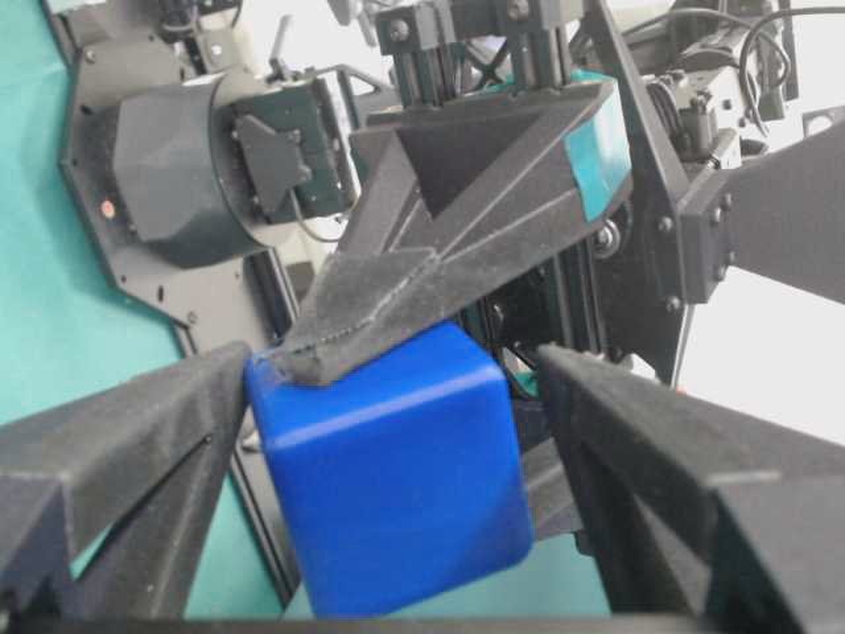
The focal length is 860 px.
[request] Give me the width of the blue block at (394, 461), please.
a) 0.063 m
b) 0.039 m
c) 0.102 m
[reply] b
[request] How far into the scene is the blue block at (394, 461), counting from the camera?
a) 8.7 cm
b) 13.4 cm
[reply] b
